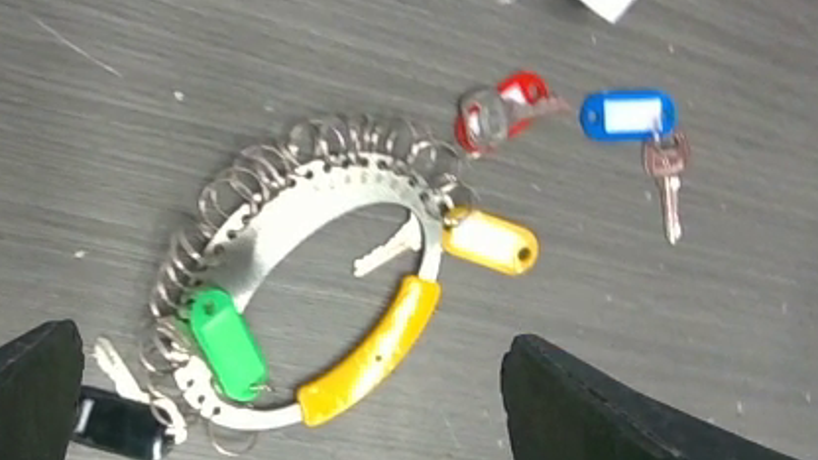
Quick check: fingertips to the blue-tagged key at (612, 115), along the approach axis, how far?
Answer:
~19.2 cm
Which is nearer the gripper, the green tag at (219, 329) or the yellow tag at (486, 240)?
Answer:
the green tag
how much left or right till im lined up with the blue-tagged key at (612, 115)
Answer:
right by 14.4 cm
